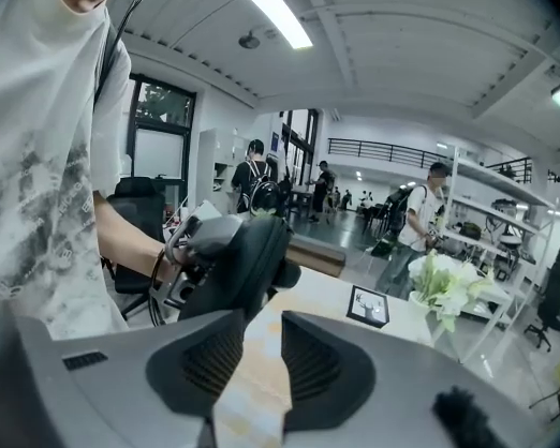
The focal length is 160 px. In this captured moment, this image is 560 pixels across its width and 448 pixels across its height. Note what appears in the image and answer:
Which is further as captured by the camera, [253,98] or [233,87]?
[253,98]

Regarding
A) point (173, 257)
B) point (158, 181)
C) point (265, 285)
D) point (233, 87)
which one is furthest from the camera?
point (233, 87)

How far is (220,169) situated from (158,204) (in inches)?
44.86

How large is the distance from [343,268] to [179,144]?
332.3cm

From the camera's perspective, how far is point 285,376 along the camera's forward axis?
26.4 cm

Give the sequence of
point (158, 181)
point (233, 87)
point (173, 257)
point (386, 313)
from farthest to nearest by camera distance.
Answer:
point (233, 87) → point (158, 181) → point (386, 313) → point (173, 257)

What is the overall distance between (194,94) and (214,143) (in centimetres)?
109.4

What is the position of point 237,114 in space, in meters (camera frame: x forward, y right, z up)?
(2.598, -0.745, 2.040)

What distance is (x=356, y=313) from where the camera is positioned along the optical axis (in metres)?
0.476

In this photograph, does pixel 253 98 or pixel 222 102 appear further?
pixel 253 98

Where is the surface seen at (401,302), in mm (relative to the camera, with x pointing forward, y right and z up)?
(554, 517, -323)

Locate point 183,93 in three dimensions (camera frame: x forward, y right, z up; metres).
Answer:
(1.878, -1.448, 2.068)

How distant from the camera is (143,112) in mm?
1487

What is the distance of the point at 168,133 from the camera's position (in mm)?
1926

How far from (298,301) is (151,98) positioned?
2908 mm

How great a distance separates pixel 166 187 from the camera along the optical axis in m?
2.166

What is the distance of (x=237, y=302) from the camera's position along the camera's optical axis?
96mm

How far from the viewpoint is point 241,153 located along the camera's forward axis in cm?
242.1

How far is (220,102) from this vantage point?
222.4 cm

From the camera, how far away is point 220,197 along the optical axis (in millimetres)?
2278

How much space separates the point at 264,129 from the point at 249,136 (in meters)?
0.547

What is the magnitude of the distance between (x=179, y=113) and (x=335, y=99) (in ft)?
8.032

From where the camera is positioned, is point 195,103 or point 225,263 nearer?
point 225,263
